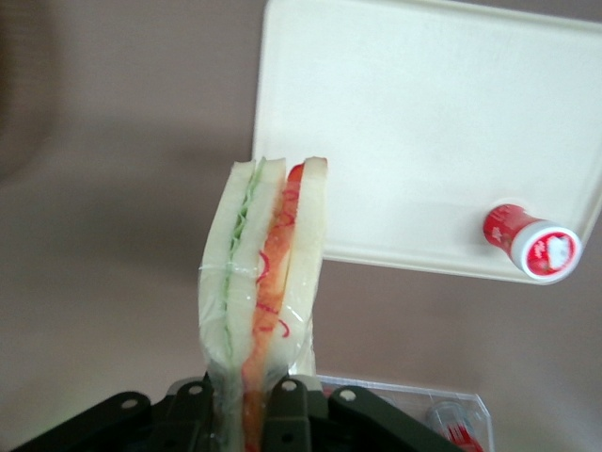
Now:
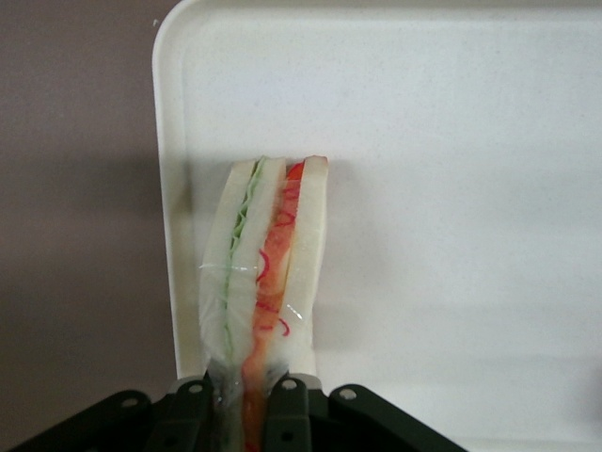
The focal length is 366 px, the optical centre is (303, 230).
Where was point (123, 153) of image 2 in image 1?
[236, 63]
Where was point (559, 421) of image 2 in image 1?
[451, 244]
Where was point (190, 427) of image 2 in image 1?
on the gripper
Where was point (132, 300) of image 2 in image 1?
[227, 152]
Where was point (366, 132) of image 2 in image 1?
[371, 68]
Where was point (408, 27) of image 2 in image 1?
[400, 14]
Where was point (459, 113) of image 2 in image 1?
[420, 64]
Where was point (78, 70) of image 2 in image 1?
[219, 12]
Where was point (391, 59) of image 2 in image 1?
[389, 30]
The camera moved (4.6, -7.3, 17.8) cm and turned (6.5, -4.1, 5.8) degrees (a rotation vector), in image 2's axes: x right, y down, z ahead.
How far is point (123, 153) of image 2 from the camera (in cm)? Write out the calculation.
In image 1: (236, 63)
Lens distortion: small
Without the rotation = (236, 63) rotated by (-6.5, 4.1, -5.8) degrees = (251, 118)
Shift in x = 251 - 123 = 128 px
Pixels from centre = 251 - 303 = -52 px
Depth = (focal length * move right - pixels from centre * move ahead) / shift = (366 * 4.6 - (-52) * 17.8) / 128 = (1683.6 - (-925.6)) / 128 = 2609.2 / 128 = 20.4 cm
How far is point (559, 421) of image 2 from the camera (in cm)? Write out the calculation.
In image 1: (451, 244)
Lens distortion: small
Without the rotation = (451, 244) rotated by (-6.5, 4.1, -5.8) degrees = (487, 270)
Shift in y = 270 - 421 = -151 px
Pixels from centre = 270 - 230 = 40 px
Depth = (focal length * move down - pixels from centre * move ahead) / shift = (366 * (-7.3) - 40 * 17.8) / (-151) = (-2671.8 - 712) / (-151) = -3383.8 / (-151) = 22.4 cm
